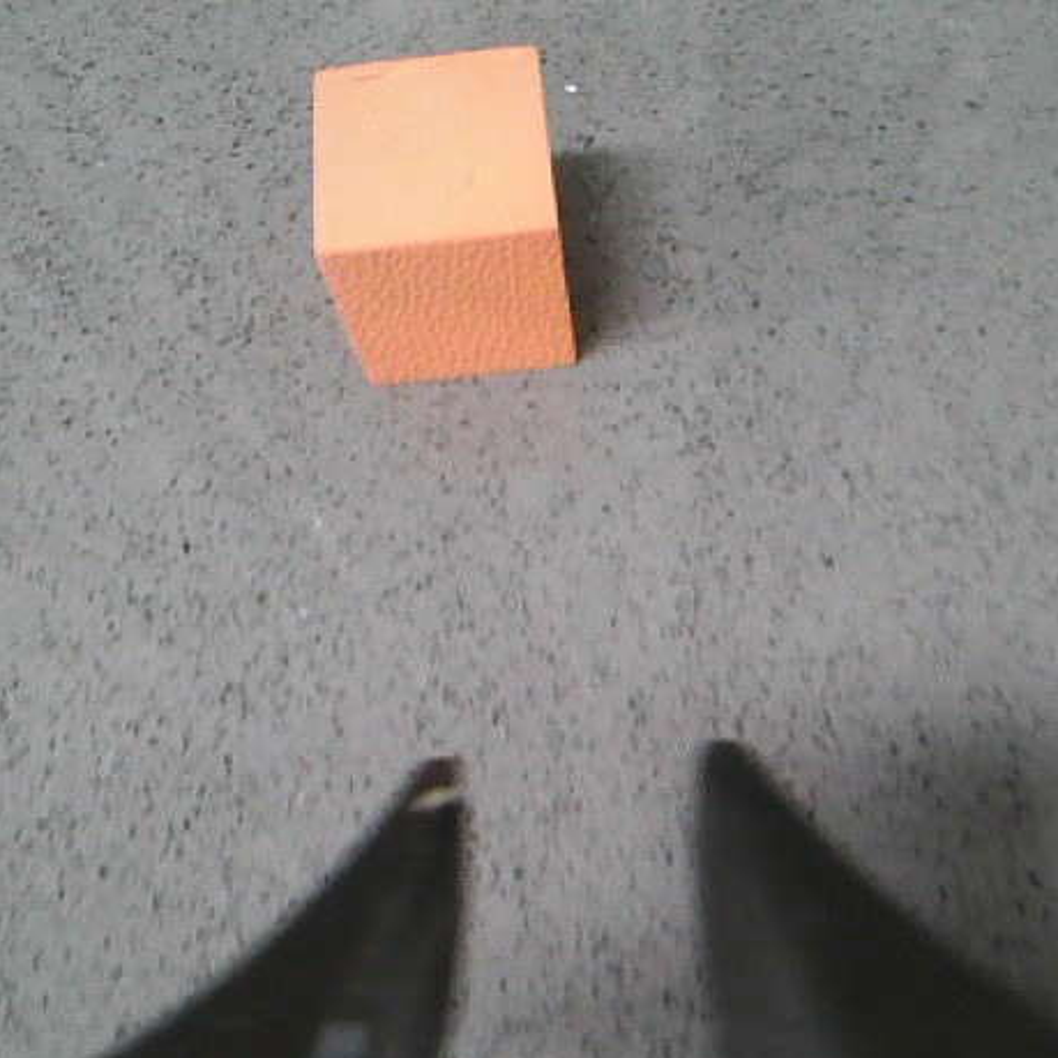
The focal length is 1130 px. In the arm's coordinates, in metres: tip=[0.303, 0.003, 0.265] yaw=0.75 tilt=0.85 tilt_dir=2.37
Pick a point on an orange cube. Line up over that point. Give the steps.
Orange cube: pixel (432, 150)
Spot straight below the gripper: (650, 1000)
Offset right in the image ≈ -0.044 m
Offset up in the image ≈ 0.191 m
Image right, in the arm's axes = (cos(yaw), sin(yaw)) = (cos(0.75), sin(0.75)) = (0.732, 0.682)
Image up, in the arm's axes = (-sin(yaw), cos(yaw)) = (-0.682, 0.732)
Move = offset right * image right + offset up * image up = -0.044 * (0.732, 0.682) + 0.191 * (-0.682, 0.732) = (-0.162, 0.110) m
Goal = tip + move = (0.303, 0.003) + (-0.162, 0.110) = (0.141, 0.113) m
Distance to move = sqrt((-0.162)^2 + 0.110^2) = 0.196 m
Lined up to begin with (within 0.02 m)? 0.196 >= 0.02, so no
